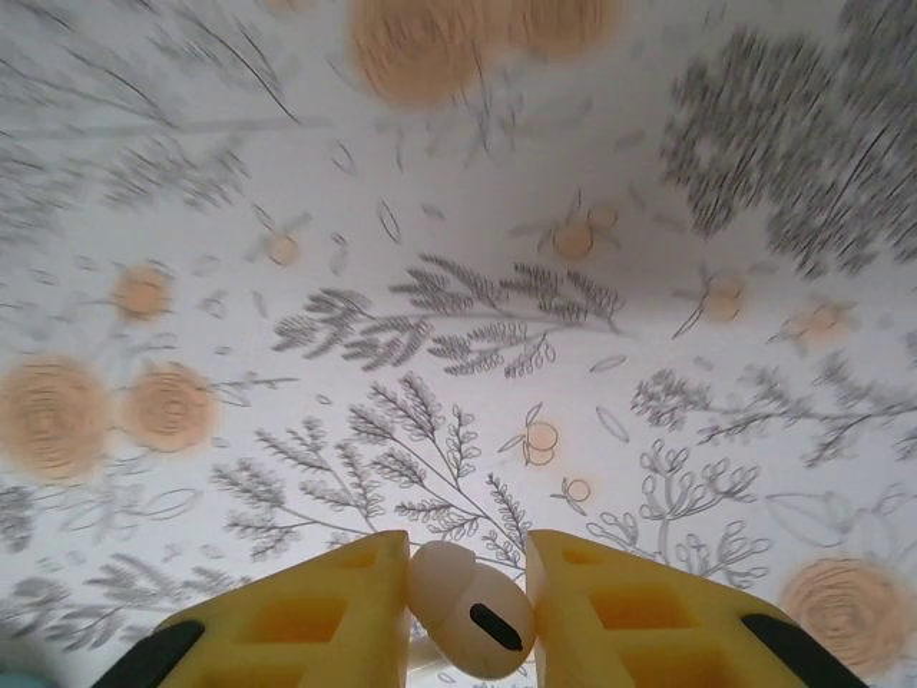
How far is the earbud at (473,609) from my fingertips, in m? A rough figure will do. Format: JSON
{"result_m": 0.01}
